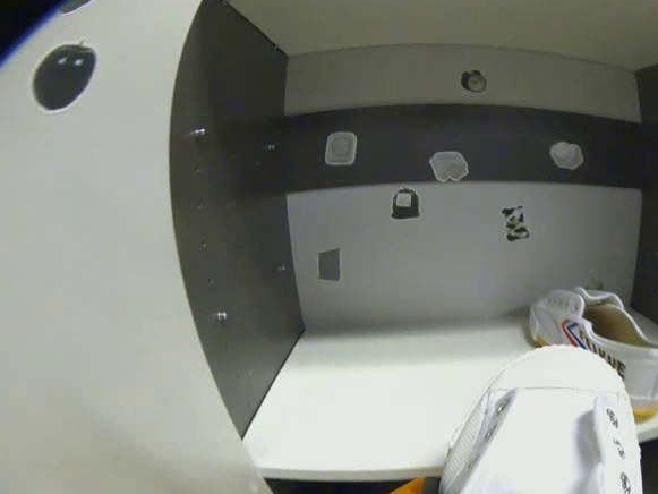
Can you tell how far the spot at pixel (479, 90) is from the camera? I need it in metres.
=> Depth: 0.401 m.
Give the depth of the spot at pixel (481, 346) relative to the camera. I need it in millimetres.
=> It's about 372 mm away.
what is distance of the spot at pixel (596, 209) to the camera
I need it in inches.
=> About 15.3 in.
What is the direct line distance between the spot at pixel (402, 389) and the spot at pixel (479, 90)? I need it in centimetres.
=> I'd say 41.5 cm.
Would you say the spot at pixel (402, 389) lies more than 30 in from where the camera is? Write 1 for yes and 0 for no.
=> 0
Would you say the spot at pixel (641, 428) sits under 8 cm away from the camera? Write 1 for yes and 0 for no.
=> 0
